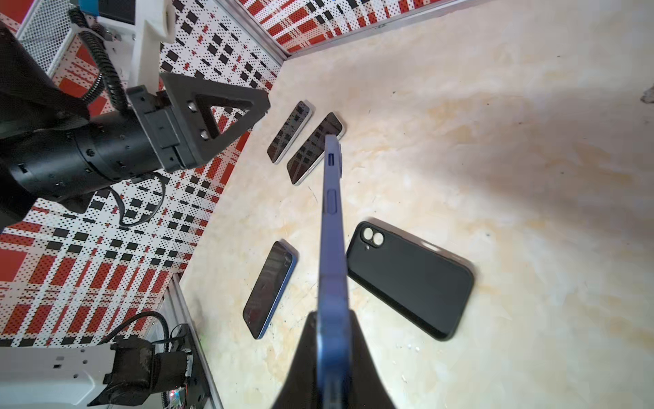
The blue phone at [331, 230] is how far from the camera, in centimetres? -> 8.1 centimetres
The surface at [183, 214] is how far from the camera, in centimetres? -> 69.1 centimetres
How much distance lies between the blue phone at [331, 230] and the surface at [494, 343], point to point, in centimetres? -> 21.6 centimetres
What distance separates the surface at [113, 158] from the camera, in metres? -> 0.196 metres
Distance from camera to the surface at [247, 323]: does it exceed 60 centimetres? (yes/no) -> no
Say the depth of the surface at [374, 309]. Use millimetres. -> 279 millimetres
